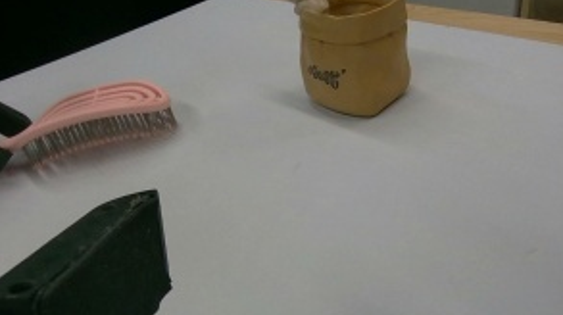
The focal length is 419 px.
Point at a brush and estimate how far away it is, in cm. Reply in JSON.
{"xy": [96, 114], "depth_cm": 32.2}
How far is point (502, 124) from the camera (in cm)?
28.0
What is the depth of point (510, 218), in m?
0.216
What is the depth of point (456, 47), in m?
0.383
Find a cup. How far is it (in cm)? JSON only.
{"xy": [354, 49], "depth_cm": 27.7}
